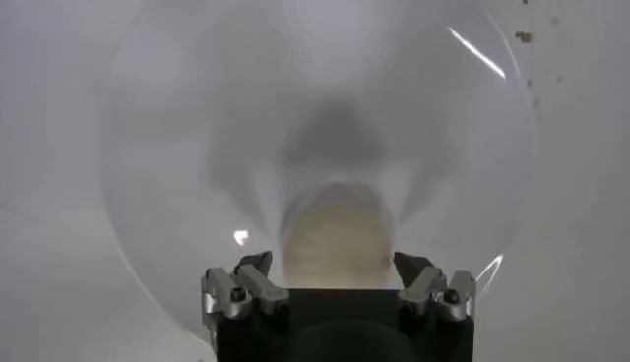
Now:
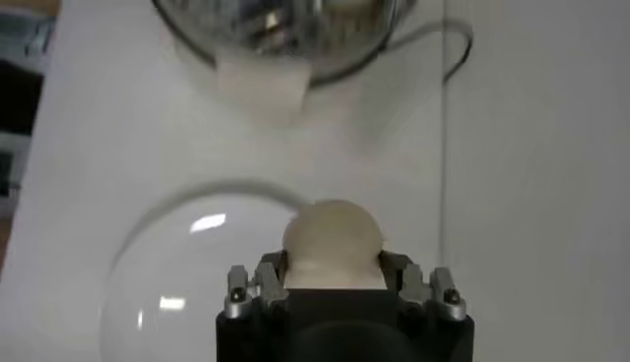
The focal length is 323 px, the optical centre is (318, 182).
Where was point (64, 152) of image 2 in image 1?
out of view
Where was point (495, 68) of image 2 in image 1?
out of view
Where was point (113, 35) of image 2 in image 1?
out of view
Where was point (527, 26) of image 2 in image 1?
out of view
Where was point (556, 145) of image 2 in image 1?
out of view
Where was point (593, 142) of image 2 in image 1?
out of view
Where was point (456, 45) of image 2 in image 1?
out of view
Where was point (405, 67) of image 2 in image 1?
out of view
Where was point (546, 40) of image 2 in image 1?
out of view
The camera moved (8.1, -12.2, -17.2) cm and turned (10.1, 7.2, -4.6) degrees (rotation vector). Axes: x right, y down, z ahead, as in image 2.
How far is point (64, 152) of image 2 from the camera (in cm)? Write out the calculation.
Same point in image 1: out of view, so can't triangulate
Depth ≈ 39.7 cm
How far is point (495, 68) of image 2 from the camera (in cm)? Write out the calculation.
Same point in image 1: out of view, so can't triangulate
Depth ≈ 53.7 cm
